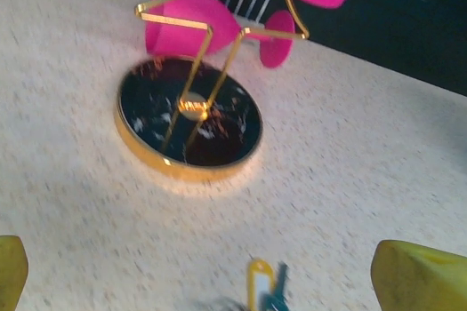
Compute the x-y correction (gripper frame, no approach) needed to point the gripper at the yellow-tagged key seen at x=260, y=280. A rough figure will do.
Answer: Shift it 2 inches right and 6 inches down.
